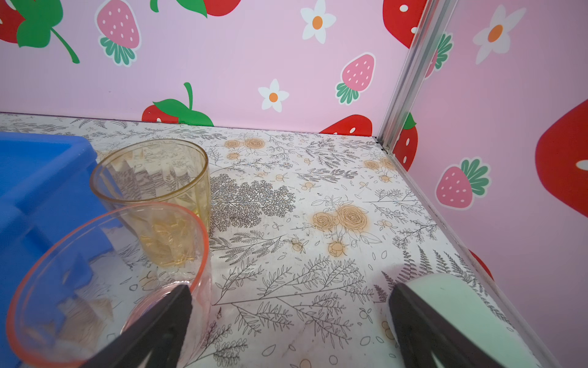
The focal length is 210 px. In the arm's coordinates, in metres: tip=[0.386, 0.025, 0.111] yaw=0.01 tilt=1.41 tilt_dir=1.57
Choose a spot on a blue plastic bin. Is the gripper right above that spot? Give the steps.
Blue plastic bin: pixel (50, 202)
Spot straight below the gripper: below the image
Error right in the image ≈ -0.162 m
Error up in the image ≈ 0.060 m
Image right, in the arm's axes = (cos(yaw), sin(yaw)) = (cos(0.01), sin(0.01)) = (1.000, 0.010)
Image up, in the arm's axes = (-sin(yaw), cos(yaw)) = (-0.010, 1.000)
Move = error right × image right + error up × image up = -0.162 × (1.000, 0.010) + 0.060 × (-0.010, 1.000) = (-0.163, 0.058) m
Goal = tip + move = (0.386, 0.025) + (-0.163, 0.058) = (0.223, 0.083) m
Length of the move = √((-0.163)² + 0.058²) = 0.173 m
Lined up (within 0.02 m)? 0.173 ≥ 0.02, so no
